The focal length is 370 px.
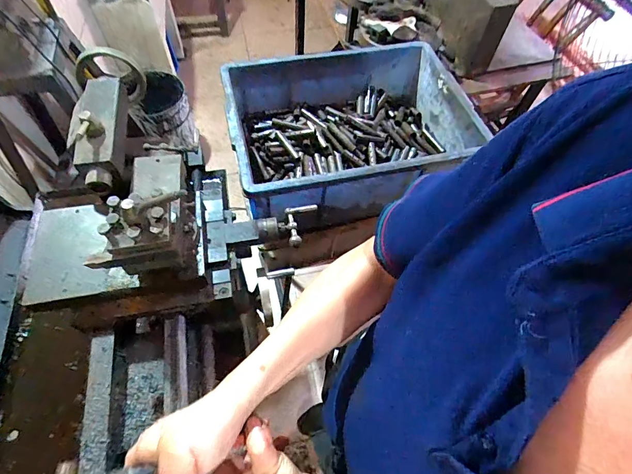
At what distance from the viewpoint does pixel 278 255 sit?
84.3 centimetres

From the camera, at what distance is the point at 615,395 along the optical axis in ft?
0.516

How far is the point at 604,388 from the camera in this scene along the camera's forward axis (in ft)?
0.526

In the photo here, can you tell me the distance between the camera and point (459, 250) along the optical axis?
0.827ft

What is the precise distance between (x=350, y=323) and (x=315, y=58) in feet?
2.221

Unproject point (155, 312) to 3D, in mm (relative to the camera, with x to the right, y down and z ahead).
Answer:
(-223, 104, 508)

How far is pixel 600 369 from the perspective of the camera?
0.163 m

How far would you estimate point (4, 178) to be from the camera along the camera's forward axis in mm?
1189

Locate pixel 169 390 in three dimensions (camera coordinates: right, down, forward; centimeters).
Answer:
(-18.9, 19.7, 47.1)

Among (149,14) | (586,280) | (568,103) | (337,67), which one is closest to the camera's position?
(586,280)

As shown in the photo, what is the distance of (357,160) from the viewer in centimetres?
78.0

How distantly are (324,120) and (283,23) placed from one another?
1.974 meters

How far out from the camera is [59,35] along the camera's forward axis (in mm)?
1017

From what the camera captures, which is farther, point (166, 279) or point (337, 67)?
point (337, 67)

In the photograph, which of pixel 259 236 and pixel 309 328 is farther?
pixel 259 236

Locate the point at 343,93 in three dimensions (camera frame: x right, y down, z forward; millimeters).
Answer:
(69, -358, 916)

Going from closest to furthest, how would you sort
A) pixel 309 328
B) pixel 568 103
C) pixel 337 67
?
pixel 568 103, pixel 309 328, pixel 337 67

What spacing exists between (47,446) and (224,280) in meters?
0.416

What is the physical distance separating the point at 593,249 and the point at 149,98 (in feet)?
5.499

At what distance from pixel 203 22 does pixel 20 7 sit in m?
1.506

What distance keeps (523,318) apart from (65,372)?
0.761 meters

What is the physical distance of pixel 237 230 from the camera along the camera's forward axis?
0.569 meters

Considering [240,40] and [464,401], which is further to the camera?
[240,40]
